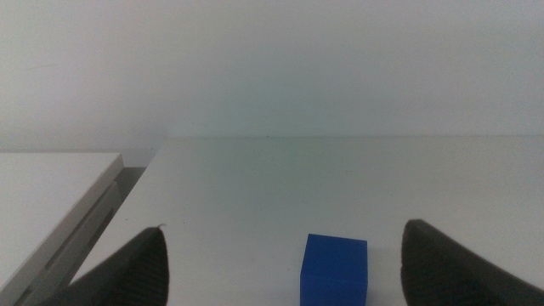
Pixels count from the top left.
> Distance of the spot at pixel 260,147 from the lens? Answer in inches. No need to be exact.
about 24 in
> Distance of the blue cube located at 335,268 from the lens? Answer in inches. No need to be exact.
about 12 in
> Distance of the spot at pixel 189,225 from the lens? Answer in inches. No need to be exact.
about 17 in
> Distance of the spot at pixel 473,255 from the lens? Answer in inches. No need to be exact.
about 4 in
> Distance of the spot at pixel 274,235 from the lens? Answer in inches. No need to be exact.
about 16 in
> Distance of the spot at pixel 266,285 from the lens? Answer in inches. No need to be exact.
about 14 in
